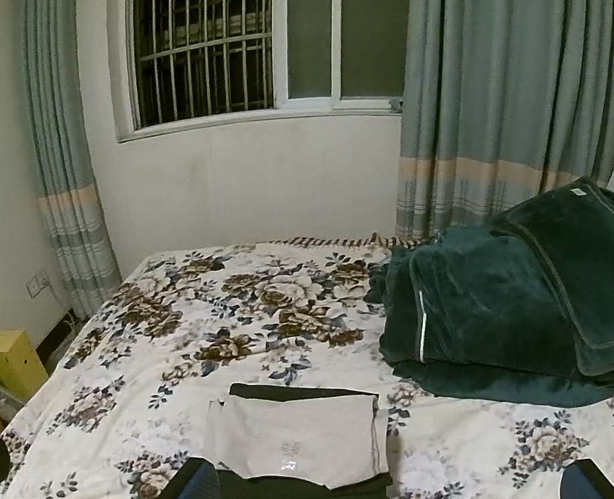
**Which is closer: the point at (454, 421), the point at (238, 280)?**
The point at (454, 421)

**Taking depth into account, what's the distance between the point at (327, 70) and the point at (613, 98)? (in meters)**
1.18 meters

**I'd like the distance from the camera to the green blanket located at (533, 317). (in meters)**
0.85 meters

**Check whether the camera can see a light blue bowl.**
No

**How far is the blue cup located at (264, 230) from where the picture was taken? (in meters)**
I don't see any blue cup in this image.

